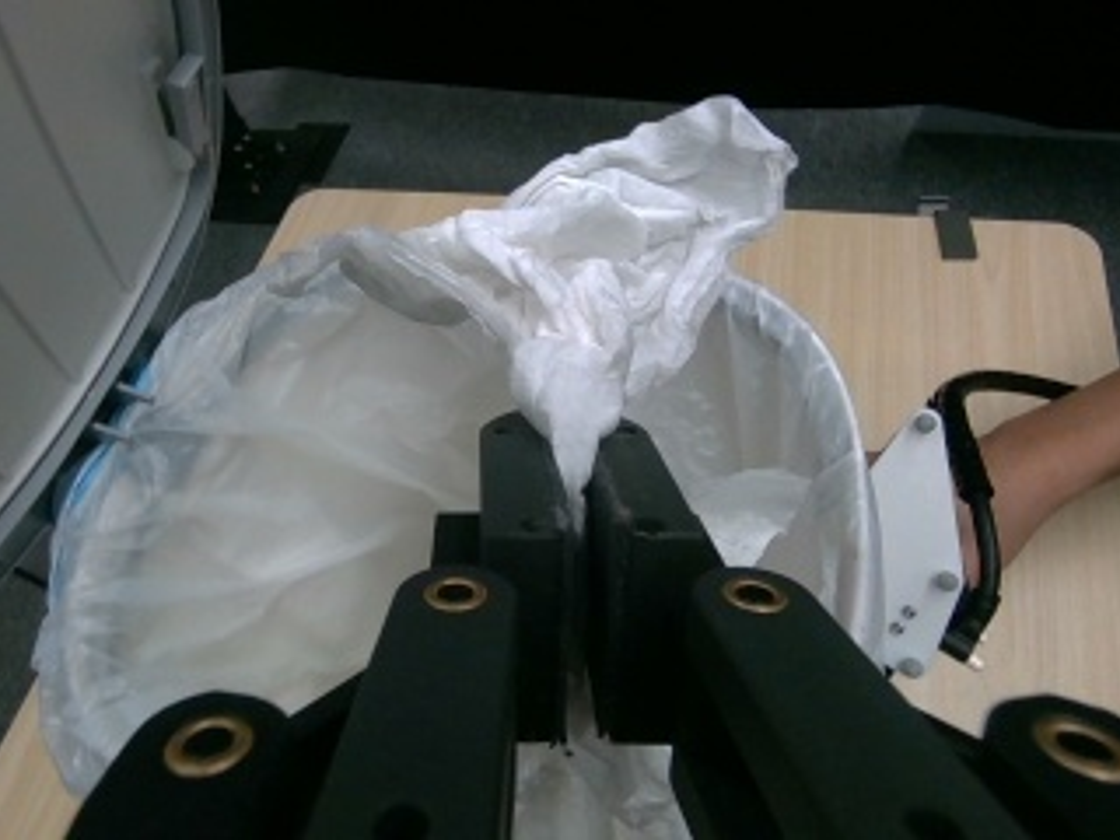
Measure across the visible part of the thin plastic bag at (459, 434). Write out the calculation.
Physical span ≈ 21.6 cm
Endpoints: (67, 506), (834, 366)
Span in the image = sqrt((834 - 67)^2 + (506 - 366)^2) = 780 px
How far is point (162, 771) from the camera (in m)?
0.054
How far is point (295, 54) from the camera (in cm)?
160.8
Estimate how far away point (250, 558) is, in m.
0.261
